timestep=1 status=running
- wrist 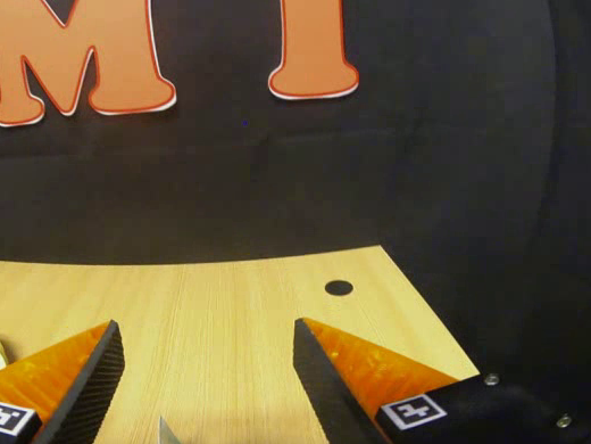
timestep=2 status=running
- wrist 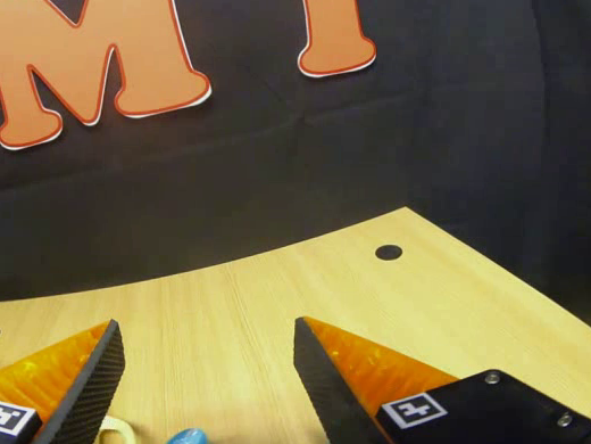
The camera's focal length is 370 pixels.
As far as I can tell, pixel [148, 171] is 0.575 m from the camera.
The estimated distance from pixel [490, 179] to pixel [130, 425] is 1.005 m.
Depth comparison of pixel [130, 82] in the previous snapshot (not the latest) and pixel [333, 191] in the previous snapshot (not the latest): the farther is pixel [333, 191] in the previous snapshot (not the latest).
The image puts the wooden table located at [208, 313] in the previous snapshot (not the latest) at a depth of 0.613 m.
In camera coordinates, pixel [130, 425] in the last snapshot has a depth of 0.398 m.
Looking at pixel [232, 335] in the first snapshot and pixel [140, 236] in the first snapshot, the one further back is pixel [140, 236] in the first snapshot.
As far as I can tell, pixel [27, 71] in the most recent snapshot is 0.394 m from the camera.
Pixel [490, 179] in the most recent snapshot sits 0.905 m from the camera.
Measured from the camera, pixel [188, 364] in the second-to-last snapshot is 0.494 m away.
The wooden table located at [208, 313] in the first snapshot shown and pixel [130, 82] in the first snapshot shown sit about 0.475 m from each other.
